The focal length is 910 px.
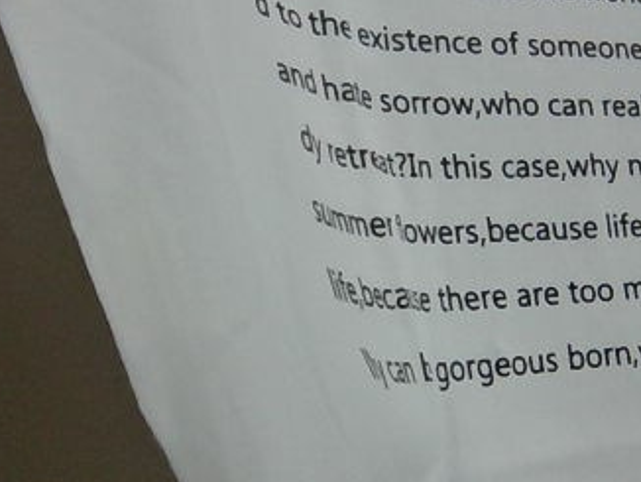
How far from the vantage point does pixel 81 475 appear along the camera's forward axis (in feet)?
0.838

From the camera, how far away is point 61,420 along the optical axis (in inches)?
10.05

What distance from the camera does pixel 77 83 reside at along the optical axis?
0.720ft

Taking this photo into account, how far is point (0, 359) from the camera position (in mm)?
252
